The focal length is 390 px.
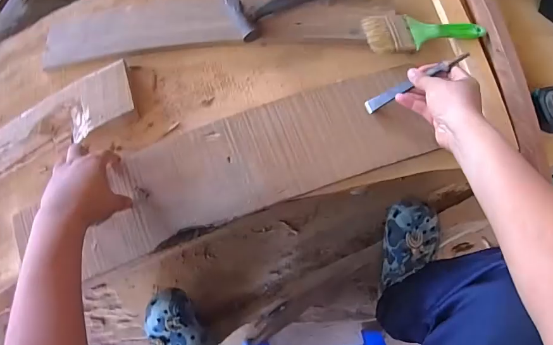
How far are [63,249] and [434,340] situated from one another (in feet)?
1.260

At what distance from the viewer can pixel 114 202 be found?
1.316 feet

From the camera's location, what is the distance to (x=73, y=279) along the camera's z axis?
292 millimetres

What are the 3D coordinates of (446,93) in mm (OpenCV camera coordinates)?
(187, -96, 405)

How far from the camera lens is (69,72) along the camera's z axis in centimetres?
52.1

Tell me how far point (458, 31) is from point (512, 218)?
35.3cm

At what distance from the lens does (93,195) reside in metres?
0.359

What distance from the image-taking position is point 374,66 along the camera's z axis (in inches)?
20.39

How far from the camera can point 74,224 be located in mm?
318

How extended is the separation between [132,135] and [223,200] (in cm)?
16.2

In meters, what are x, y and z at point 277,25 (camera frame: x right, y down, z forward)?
(-0.002, -0.215, 0.537)

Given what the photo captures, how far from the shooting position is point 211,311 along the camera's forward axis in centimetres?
71.5

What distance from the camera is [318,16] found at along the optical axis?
21.14 inches

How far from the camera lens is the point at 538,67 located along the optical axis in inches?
22.31

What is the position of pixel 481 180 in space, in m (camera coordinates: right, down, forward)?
(0.194, 0.001, 0.336)
